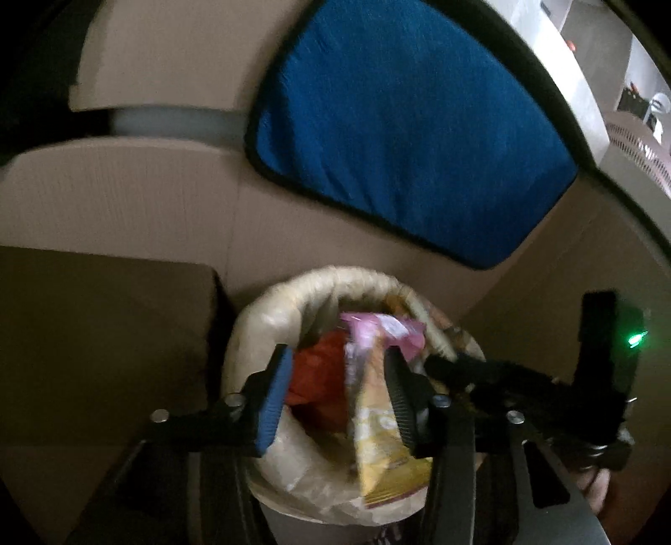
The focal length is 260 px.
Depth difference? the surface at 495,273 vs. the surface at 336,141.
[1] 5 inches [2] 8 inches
2
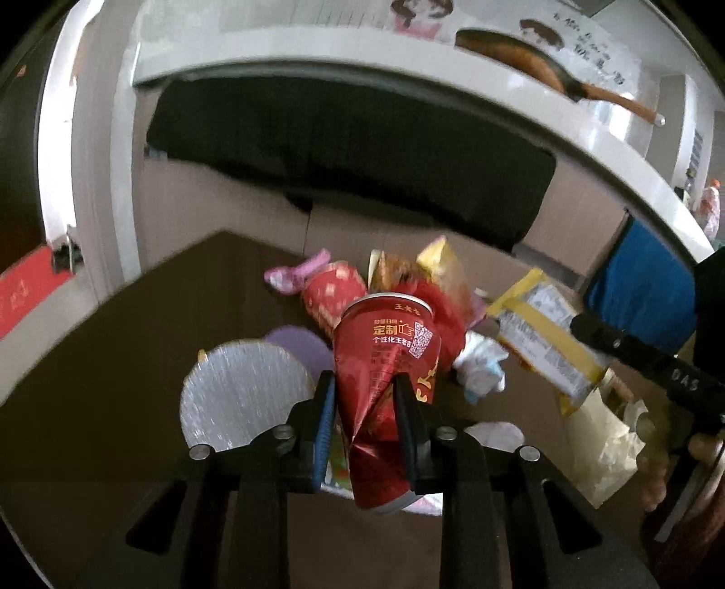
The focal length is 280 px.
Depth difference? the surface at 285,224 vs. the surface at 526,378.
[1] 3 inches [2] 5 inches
1
